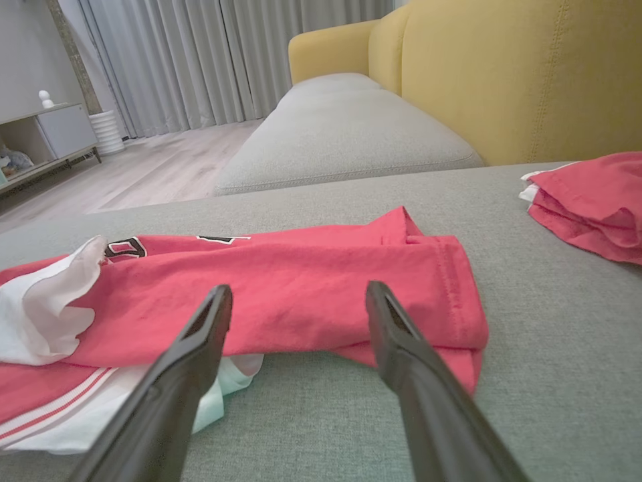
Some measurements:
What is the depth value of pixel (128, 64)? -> Roughly 343.4 cm
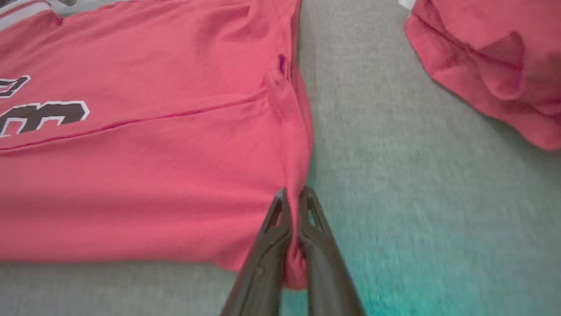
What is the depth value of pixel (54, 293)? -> Roughly 10.7 cm
